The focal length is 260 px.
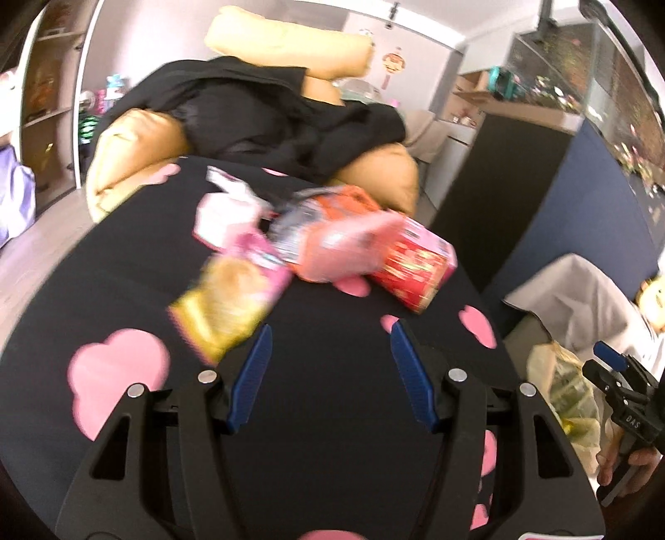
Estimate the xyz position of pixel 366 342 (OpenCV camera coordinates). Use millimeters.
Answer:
(33, 69, 219)

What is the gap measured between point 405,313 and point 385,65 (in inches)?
173.48

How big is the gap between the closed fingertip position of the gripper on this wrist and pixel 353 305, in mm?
122

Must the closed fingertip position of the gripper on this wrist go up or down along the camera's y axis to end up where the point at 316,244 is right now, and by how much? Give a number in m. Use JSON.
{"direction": "up", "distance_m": 0.053}

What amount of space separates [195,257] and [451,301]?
0.319 metres

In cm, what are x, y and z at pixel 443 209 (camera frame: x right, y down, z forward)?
(40.7, -19.8, 84.0)

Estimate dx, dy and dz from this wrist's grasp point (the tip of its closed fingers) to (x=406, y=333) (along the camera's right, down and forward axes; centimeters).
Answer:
(3.2, -0.6, -3.0)

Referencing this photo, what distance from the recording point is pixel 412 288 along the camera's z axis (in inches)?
9.68

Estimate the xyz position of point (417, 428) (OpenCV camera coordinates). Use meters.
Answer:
(0.069, 0.129, 0.163)

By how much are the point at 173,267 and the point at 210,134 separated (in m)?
0.363

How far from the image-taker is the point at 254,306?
0.192m

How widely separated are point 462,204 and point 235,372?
80.8 cm

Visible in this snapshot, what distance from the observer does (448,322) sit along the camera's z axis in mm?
284

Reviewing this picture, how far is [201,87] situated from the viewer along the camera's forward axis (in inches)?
14.86

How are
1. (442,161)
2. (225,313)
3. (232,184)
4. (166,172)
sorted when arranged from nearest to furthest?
(225,313)
(232,184)
(166,172)
(442,161)

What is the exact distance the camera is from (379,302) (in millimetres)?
267

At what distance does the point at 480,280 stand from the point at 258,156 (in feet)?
1.834

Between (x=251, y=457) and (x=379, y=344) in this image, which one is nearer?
(x=251, y=457)

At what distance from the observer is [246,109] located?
427 mm

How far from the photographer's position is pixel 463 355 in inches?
9.70

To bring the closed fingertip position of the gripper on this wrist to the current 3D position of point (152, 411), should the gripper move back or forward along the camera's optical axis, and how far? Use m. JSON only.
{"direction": "back", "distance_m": 0.075}

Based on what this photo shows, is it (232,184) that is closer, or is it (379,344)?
(379,344)

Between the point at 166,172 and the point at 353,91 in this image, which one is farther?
the point at 353,91

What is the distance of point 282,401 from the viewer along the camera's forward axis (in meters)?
0.151

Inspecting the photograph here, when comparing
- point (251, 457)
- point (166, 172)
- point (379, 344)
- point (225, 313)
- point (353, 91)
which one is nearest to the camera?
point (251, 457)

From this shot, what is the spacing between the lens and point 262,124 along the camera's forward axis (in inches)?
18.12

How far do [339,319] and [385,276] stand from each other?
0.230 ft
